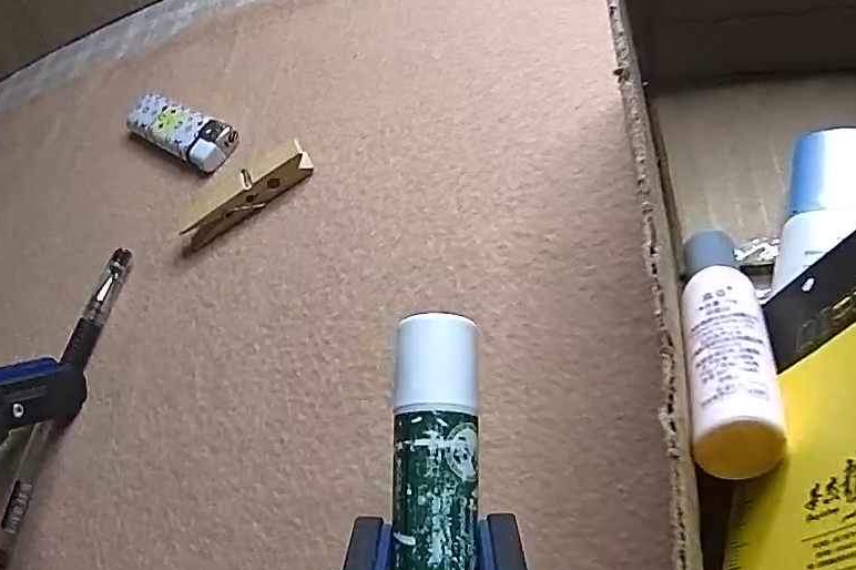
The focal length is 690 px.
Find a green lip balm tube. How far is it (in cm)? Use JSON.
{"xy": [436, 512], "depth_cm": 11.1}
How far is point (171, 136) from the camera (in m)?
0.29
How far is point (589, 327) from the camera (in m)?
0.20
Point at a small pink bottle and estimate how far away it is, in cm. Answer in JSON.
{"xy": [730, 368], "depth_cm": 13.8}
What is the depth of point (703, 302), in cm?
15.4
